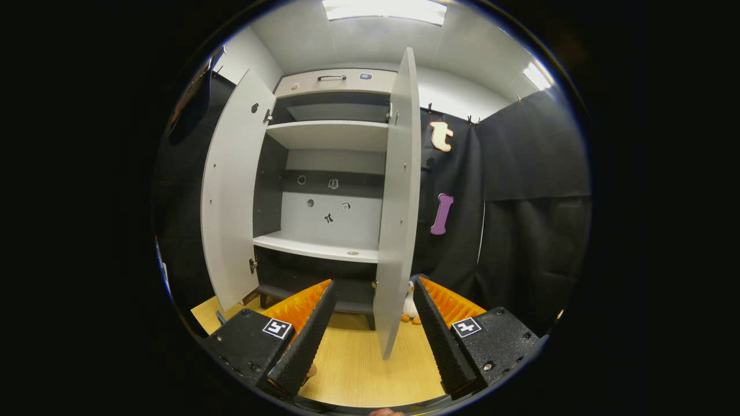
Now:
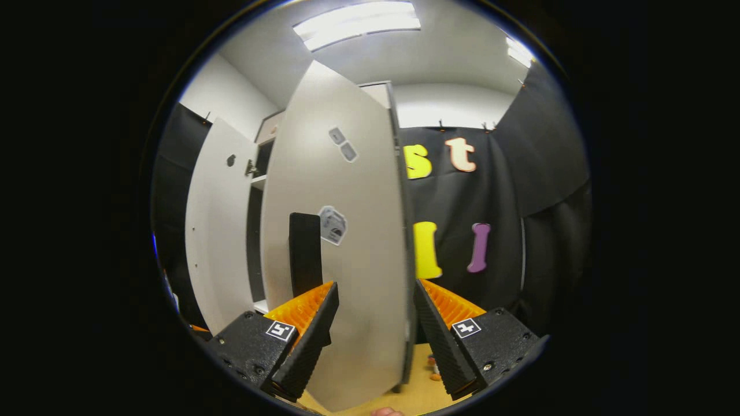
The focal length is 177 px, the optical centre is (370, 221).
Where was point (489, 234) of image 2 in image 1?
[452, 206]
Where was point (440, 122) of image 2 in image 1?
[430, 105]
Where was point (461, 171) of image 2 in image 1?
[438, 149]
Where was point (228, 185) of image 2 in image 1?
[248, 129]
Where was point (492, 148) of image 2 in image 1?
[470, 138]
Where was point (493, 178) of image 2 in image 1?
[465, 162]
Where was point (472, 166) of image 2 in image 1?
[447, 147]
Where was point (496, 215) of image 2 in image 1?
[462, 192]
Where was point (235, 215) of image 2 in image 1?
[250, 160]
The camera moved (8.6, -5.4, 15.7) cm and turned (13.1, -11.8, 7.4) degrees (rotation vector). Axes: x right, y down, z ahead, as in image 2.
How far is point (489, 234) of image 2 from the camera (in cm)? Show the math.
Same point in image 1: (452, 206)
Lens distortion: too large to triangulate
Depth by eye ≈ 77.8 cm
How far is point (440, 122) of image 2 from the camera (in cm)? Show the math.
Same point in image 1: (430, 105)
Lens distortion: too large to triangulate
Depth by eye ≈ 89.9 cm
